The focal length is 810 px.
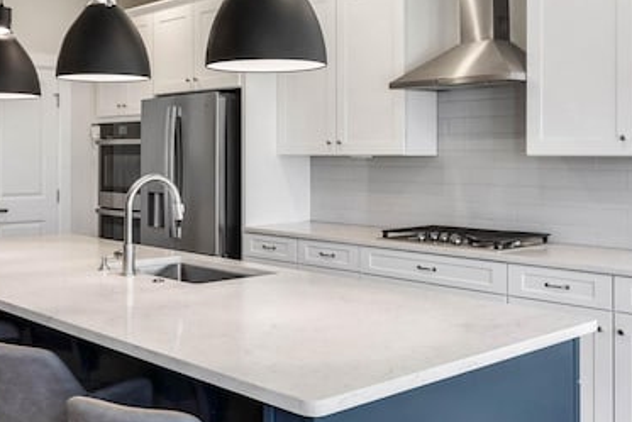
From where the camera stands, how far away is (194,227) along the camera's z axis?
5.11 m

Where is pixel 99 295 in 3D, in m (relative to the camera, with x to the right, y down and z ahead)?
(-0.70, 0.27, 2.57)

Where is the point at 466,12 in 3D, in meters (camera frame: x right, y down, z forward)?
(0.78, -1.04, 4.26)

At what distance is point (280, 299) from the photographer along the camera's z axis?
2559 millimetres

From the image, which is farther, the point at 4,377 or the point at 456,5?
the point at 456,5

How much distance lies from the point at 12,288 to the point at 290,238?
89.2 inches

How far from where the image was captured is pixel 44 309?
2.33 metres

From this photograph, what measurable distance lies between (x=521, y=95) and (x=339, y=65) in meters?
1.04

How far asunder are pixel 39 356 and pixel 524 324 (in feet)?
4.24

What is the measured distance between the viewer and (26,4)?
578 centimetres

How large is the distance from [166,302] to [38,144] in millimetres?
3873

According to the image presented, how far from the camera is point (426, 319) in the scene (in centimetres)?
228

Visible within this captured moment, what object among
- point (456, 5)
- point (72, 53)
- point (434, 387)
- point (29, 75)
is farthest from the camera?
point (456, 5)

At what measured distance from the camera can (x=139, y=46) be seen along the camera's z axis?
10.1 ft

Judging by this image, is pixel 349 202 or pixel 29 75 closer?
pixel 29 75

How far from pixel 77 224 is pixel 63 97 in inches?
39.3

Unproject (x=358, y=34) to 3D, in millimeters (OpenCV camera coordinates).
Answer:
(239, -1004, 4597)

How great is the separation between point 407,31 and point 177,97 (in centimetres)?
162

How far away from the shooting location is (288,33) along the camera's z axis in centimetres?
232

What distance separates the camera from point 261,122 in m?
5.02

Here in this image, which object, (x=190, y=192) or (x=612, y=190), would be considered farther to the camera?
(x=190, y=192)

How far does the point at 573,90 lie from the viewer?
3751 millimetres

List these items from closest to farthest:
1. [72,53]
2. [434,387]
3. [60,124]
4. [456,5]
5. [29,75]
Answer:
1. [434,387]
2. [72,53]
3. [29,75]
4. [456,5]
5. [60,124]
